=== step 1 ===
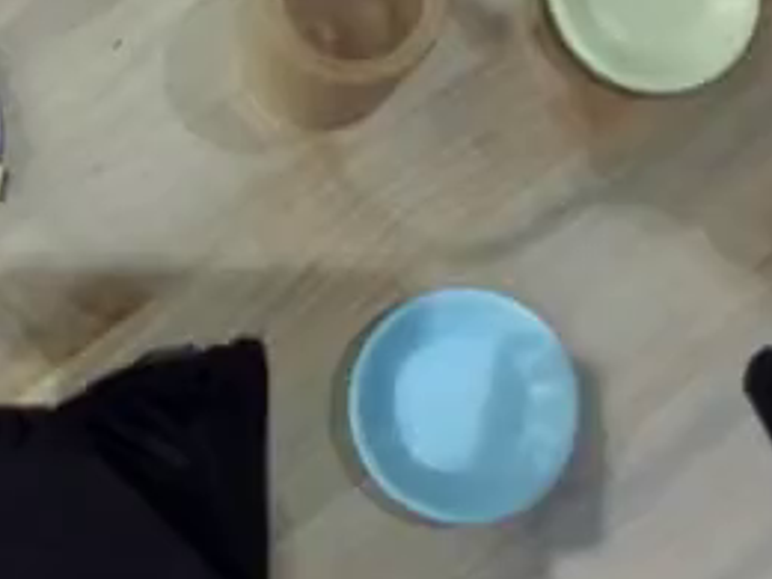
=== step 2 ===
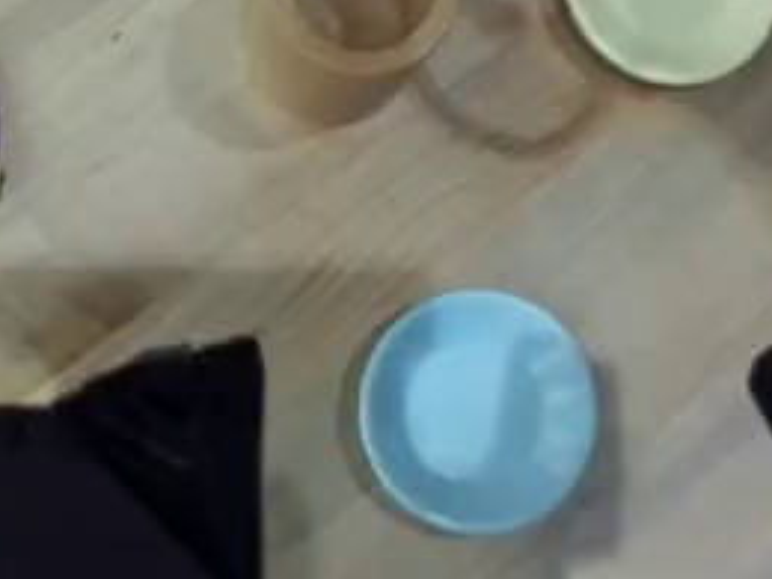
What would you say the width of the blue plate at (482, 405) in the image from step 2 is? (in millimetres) 80 mm
